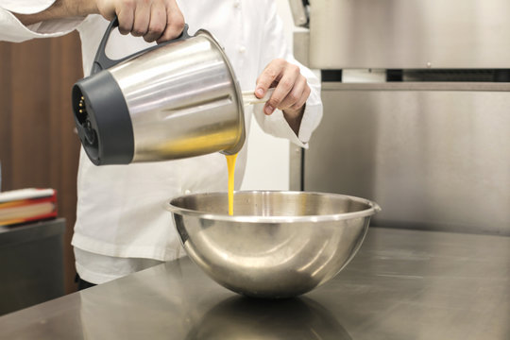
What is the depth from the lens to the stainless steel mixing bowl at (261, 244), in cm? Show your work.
Edges: (168, 208), (380, 208)
Physical size across the view ≈ 26.6 cm
Size in pixels = 380 - 168 = 212 px
Focal length ≈ 520 px
Depth = focal length × physical size / size in pixels = 520 × 26.6 / 212 = 65.2 cm
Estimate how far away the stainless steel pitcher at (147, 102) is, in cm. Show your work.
Edges: (71, 99), (243, 99)
Physical size across the view ≈ 22.1 cm
Size in pixels = 243 - 71 = 172 px
Depth = focal length × physical size / size in pixels = 520 × 22.1 / 172 = 66.8 cm
